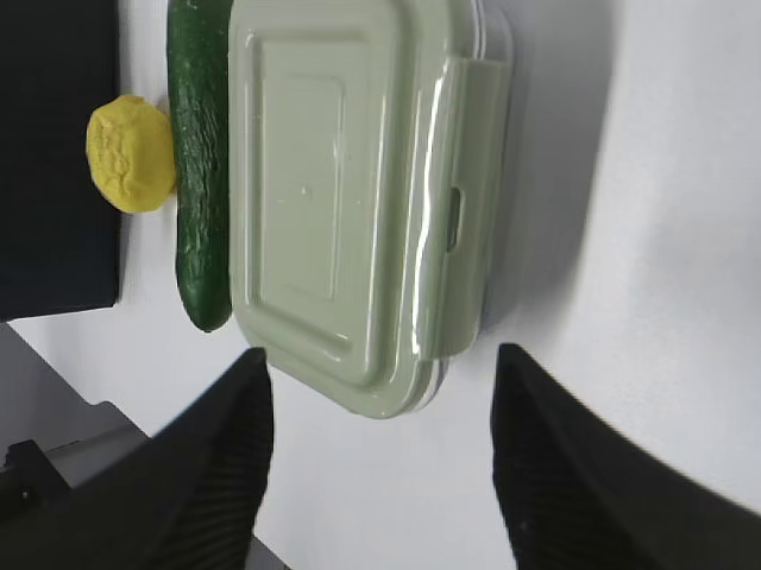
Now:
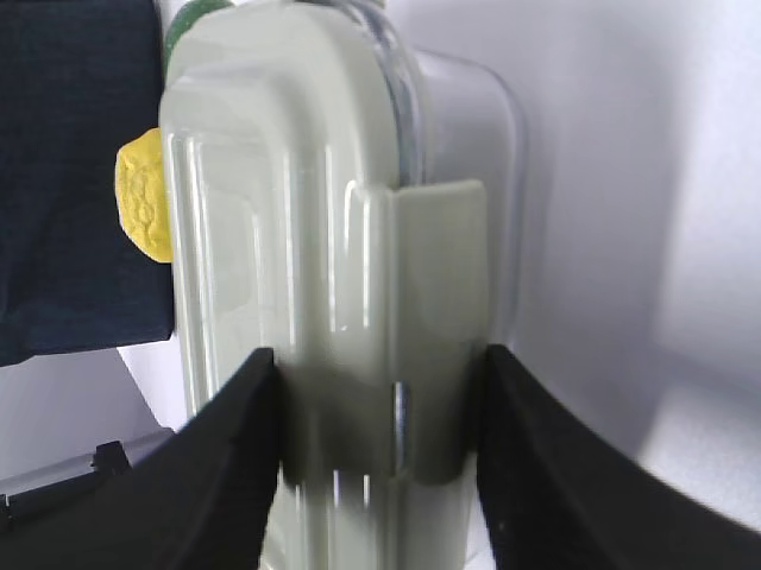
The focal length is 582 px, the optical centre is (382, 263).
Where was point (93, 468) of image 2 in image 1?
[7, 467]
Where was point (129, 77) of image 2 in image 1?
[91, 54]
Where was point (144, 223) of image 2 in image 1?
[119, 175]
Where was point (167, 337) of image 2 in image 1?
[111, 304]
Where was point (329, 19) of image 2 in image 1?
out of view
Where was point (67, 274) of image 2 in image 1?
[25, 234]
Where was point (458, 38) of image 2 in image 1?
out of view
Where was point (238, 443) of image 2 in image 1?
on the gripper
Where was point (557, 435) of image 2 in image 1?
on the gripper
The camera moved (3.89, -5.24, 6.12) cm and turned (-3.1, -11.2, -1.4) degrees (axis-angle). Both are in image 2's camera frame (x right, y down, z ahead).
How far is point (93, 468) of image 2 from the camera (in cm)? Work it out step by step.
Same point in image 1: (7, 467)
Lens distortion: small
Without the rotation = (7, 467) rotated by (3.1, 11.2, 1.4) degrees = (152, 408)
Parallax in y = 408 - 468 = -60 px
Pixels from centre = 408 - 263 = 145 px
Depth = (focal length * move down - pixels from centre * move ahead) / parallax = (582 * (-5.24) - 145 * 6.12) / (-60) = (-3049.68 - 887.4) / (-60) = -3937.08 / (-60) = 65.6 cm
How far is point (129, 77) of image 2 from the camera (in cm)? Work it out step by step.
Same point in image 1: (91, 54)
Lens distortion: small
Without the rotation = (91, 54) rotated by (3.1, 11.2, 1.4) degrees = (223, 29)
Parallax in x = 223 - 129 = 94 px
Pixels from centre = 223 - 382 = -159 px
Depth = (focal length * move right - pixels from centre * move ahead) / parallax = (582 * 3.89 - (-159) * 6.12) / 94 = (2263.98 - (-973.08)) / 94 = 3237.06 / 94 = 34.4 cm
